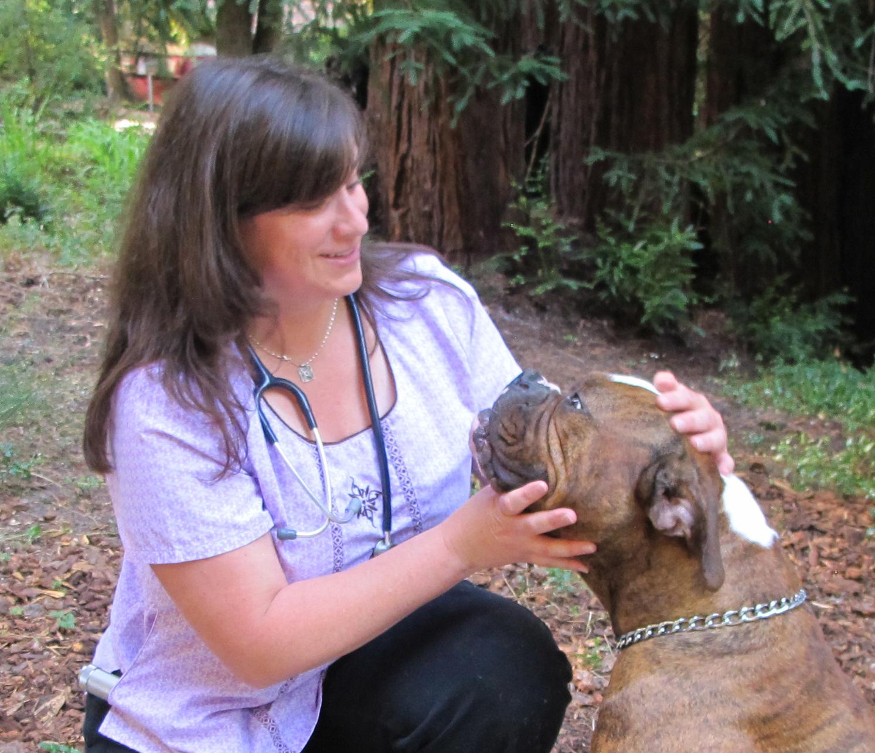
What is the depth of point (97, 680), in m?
2.660
